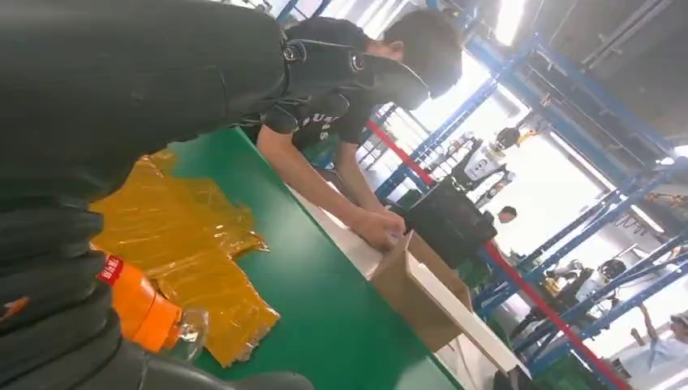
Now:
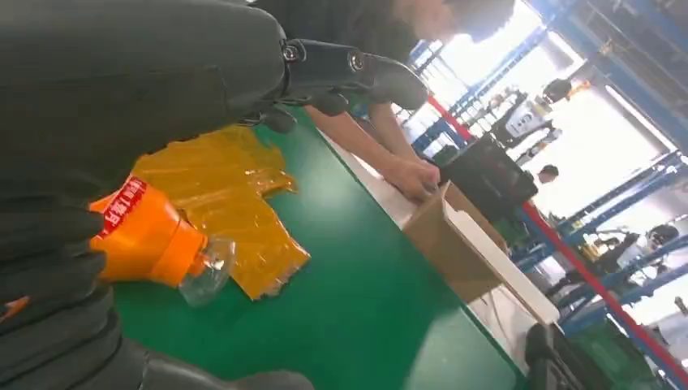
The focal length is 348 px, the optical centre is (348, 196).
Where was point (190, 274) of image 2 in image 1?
[165, 347]
